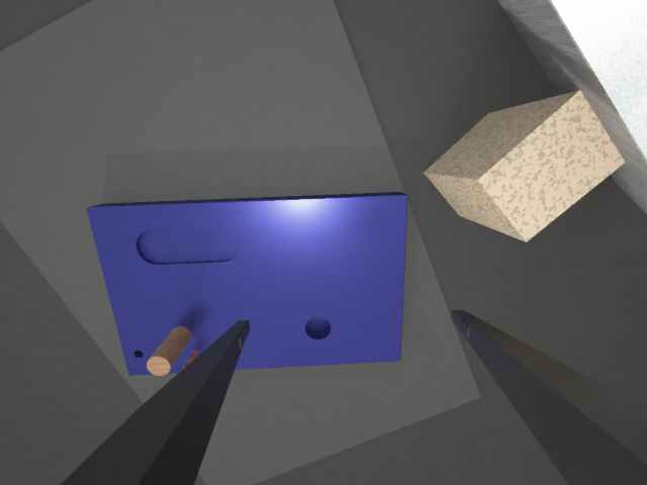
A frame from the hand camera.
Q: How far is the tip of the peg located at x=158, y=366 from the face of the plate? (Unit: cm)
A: 4
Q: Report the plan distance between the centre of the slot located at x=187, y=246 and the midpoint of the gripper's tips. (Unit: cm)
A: 11
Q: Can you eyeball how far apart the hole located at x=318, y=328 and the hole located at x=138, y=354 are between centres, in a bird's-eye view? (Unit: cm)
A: 14
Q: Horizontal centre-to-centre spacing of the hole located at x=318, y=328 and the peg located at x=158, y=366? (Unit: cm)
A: 10
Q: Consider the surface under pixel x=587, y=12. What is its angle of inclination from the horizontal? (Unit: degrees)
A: 30
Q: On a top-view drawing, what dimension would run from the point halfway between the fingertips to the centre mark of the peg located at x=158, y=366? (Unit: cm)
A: 13
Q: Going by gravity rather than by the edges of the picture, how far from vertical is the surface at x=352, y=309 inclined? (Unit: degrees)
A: 90
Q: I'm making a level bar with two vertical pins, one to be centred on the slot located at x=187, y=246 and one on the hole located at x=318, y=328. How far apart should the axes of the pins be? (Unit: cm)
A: 11
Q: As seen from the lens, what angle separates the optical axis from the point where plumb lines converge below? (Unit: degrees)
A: 16
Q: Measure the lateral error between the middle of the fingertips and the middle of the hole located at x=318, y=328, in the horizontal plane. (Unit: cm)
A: 6
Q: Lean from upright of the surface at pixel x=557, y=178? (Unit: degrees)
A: 90
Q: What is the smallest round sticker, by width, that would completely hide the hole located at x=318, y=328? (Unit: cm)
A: 2
